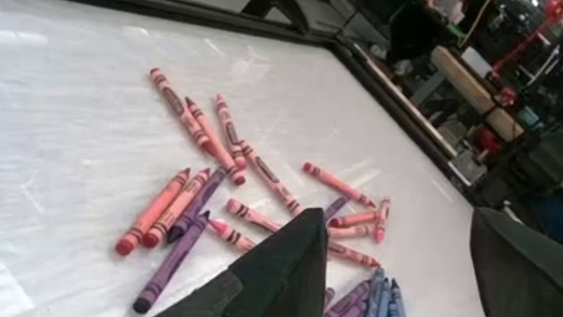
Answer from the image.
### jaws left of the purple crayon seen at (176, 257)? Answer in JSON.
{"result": false}

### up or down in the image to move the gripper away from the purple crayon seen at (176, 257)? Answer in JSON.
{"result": "up"}

